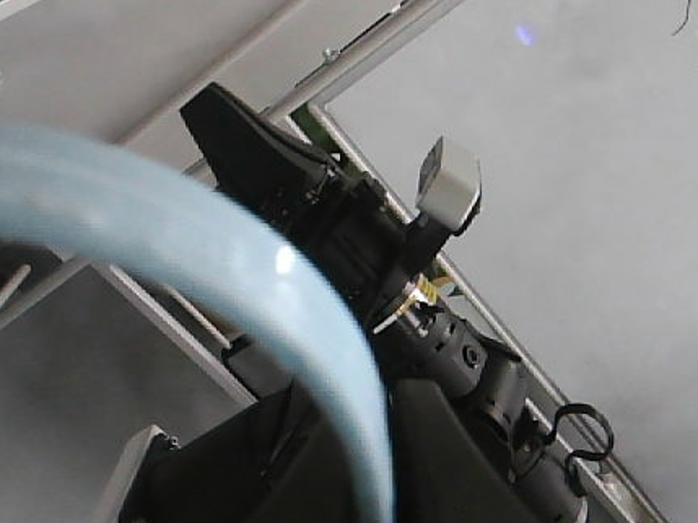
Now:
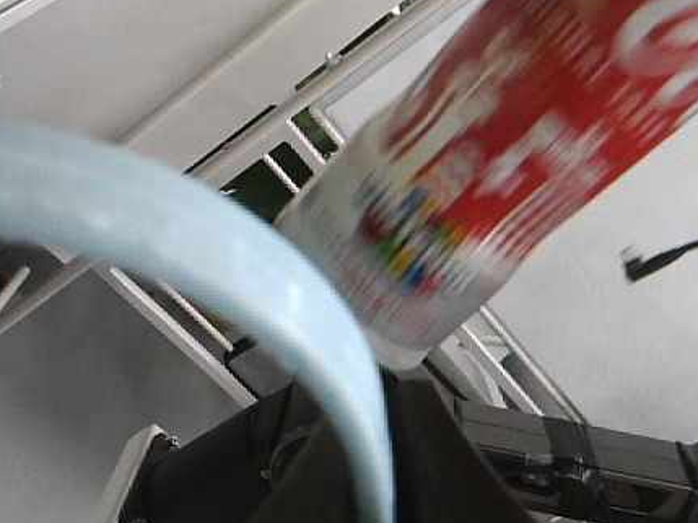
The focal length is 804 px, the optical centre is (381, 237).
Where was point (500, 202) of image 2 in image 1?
moved
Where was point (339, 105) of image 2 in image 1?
[338, 101]
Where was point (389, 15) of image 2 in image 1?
[389, 14]
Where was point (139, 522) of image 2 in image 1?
moved
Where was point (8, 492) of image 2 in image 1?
[5, 491]
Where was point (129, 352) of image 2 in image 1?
[129, 353]
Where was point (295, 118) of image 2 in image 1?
[293, 114]
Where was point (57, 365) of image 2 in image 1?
[57, 365]
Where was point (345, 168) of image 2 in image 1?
moved
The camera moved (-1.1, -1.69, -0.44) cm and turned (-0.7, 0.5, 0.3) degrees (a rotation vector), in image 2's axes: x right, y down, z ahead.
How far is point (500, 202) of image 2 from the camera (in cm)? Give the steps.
Same point in image 1: it moved, so can't triangulate
Estimated depth ≈ 18.9 cm
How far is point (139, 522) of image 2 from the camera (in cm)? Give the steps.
Same point in image 1: it moved, so can't triangulate
Estimated depth ≈ 56.3 cm
